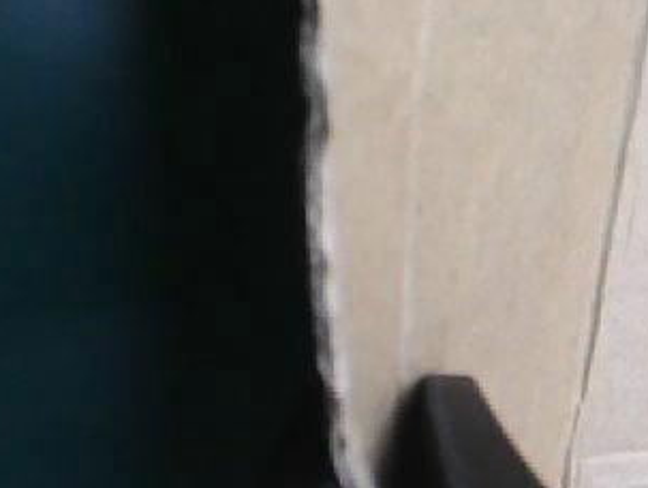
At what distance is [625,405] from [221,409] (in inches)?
3.07

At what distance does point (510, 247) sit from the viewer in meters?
0.154

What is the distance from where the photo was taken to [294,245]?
0.166 m

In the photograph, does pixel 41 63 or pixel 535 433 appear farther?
pixel 535 433

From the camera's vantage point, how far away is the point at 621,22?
0.529 feet

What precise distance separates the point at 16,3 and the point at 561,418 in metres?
0.115

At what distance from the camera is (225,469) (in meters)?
0.177

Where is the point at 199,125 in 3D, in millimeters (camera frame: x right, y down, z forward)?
(-18, -17, 154)

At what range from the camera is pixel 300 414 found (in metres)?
0.110

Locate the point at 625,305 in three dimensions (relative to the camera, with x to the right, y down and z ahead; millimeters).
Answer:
(54, 11, 190)

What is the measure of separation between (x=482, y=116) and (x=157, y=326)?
60 mm

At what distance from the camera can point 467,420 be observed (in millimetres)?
104

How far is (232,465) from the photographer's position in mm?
177

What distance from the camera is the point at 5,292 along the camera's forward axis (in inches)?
6.08

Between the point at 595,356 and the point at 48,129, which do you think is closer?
the point at 48,129

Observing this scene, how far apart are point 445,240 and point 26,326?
0.206 ft

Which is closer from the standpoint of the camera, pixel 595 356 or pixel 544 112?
pixel 544 112

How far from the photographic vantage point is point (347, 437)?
10.0 cm

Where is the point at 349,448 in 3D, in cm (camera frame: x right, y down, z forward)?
(0.2, 1.9, 9.9)

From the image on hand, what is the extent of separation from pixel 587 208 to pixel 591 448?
0.175ft
